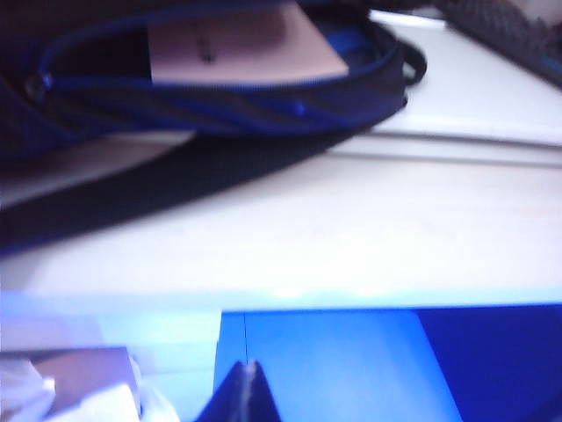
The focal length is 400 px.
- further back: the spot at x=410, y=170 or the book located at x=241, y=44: The spot at x=410, y=170
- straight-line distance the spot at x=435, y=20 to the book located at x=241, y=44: 421 millimeters
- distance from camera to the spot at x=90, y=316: 258 millimeters
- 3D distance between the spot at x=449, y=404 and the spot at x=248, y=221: 936 millimeters
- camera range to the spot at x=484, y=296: 313 millimeters
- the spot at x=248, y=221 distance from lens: 319 millimeters
